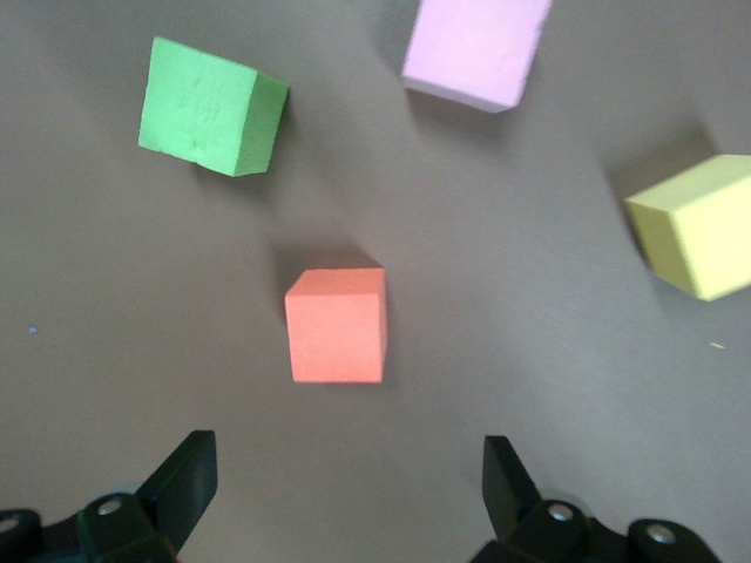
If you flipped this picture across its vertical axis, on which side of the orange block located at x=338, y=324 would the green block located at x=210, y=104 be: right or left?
right
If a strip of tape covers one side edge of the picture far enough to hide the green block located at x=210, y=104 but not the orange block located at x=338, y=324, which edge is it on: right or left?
left
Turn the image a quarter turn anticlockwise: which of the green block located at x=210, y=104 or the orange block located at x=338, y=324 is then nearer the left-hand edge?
the green block
